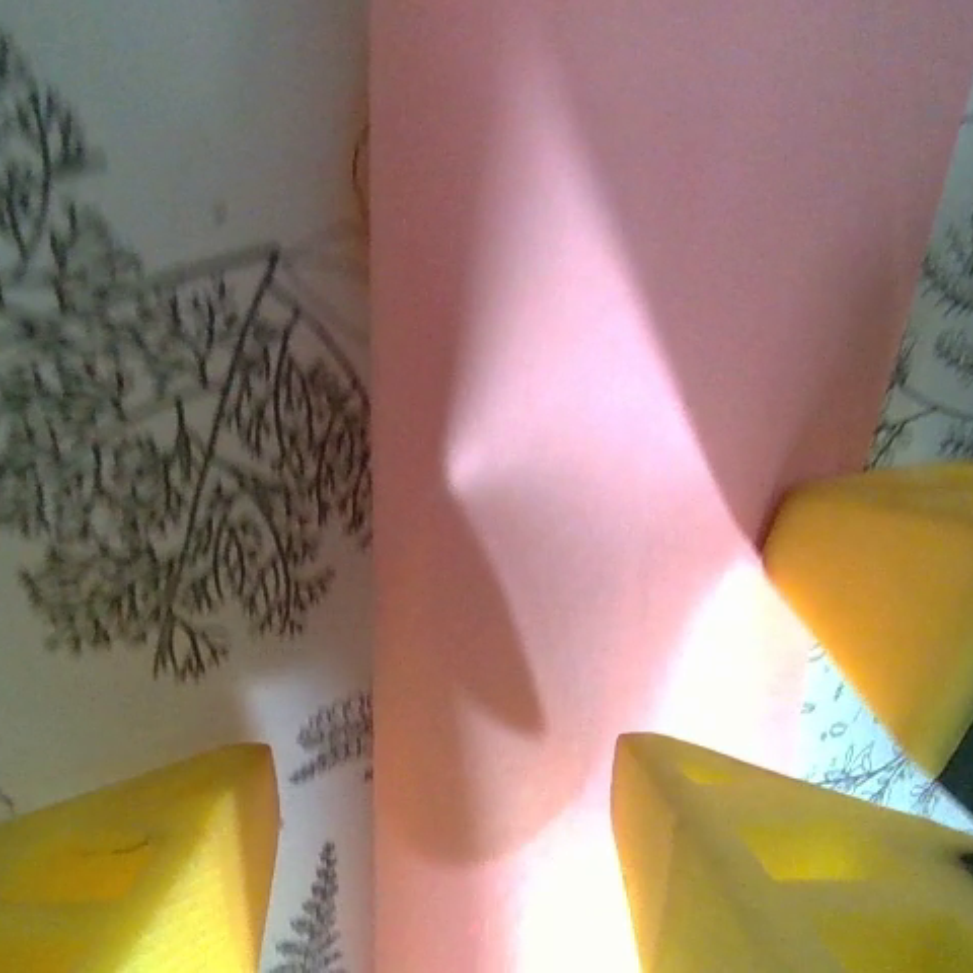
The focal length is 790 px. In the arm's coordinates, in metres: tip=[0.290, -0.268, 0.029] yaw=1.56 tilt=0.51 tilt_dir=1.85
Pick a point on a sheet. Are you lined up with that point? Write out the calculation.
Sheet: at (647, 365)
Where the gripper would land: (399, 722)
Offset right in the picture ~ 0.037 m
Offset up in the picture ~ 0.043 m
Picture right, in the arm's axes = (cos(yaw), sin(yaw)) = (cos(1.56), sin(1.56)) = (0.011, 1.000)
Picture up, in the arm's axes = (-sin(yaw), cos(yaw)) = (-1.000, 0.011)
Move = offset right * picture right + offset up * picture up = 0.037 * (0.011, 1.000) + 0.043 * (-1.000, 0.011) = (-0.043, 0.037) m
Target = tip + move = (0.290, -0.268) + (-0.043, 0.037) = (0.247, -0.231) m
Length of the move = sqrt((-0.043)**2 + 0.037**2) = 0.057 m
Lined up (within 0.02 m)? 0.057 >= 0.02, so no
